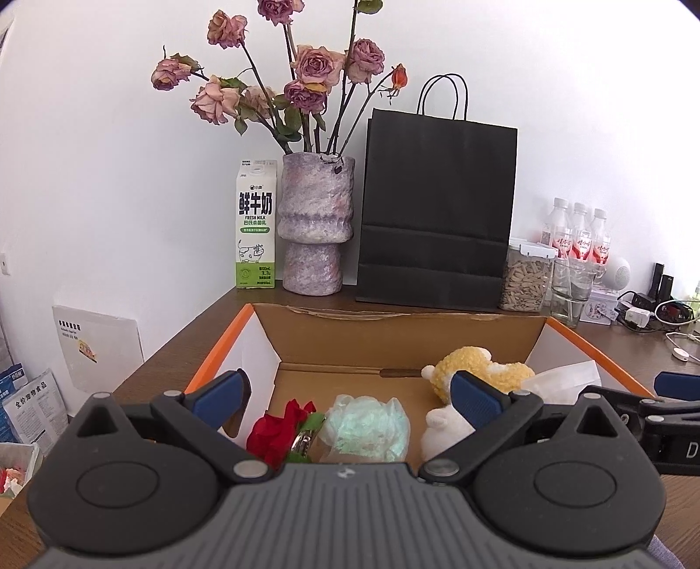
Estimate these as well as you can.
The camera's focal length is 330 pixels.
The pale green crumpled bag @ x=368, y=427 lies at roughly 0.183 m from the camera.
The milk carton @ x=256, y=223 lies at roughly 0.548 m from the camera.
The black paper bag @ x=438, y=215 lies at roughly 0.509 m from the camera.
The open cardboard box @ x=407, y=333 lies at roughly 0.322 m from the camera.
